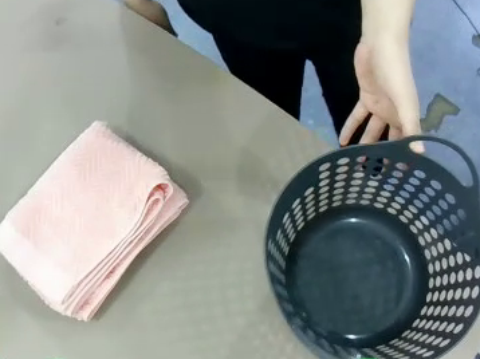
- At what distance from the camera does the basket located at <380, 251> appear? No need to be exact.
- From the lens, the basket located at <380, 251> is about 67cm away.
- At what distance from the camera does the pink towel located at <105, 200> appear? No need to be exact.
- From the lens, the pink towel located at <105, 200> is about 69cm away.
- need width of the pink towel located at <105, 200>
No need to be exact.
- The width of the pink towel located at <105, 200> is 25cm.
